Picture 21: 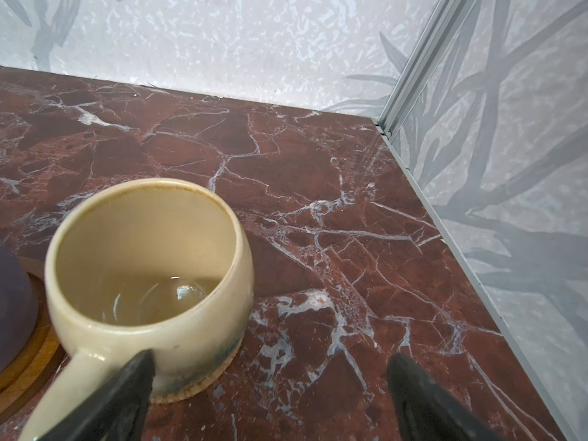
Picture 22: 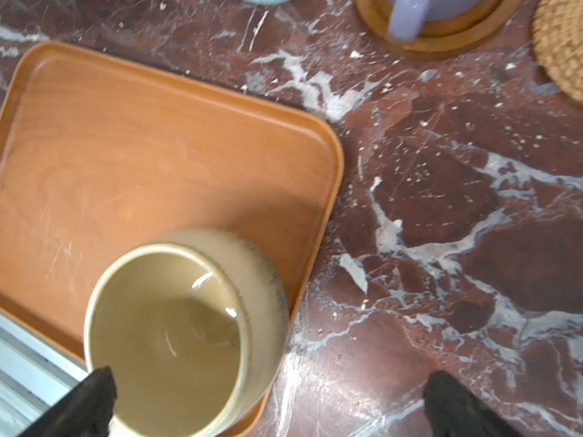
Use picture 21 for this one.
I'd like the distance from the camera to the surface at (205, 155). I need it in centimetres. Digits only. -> 30.3
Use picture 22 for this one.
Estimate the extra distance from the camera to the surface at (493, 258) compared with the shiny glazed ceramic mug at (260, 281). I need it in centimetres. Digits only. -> 5.1
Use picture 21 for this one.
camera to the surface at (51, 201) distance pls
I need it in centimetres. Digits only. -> 20.9
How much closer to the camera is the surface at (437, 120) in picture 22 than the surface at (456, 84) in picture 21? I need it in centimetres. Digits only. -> 18.8
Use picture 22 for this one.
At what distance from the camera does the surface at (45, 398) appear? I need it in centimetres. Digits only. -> 25.3
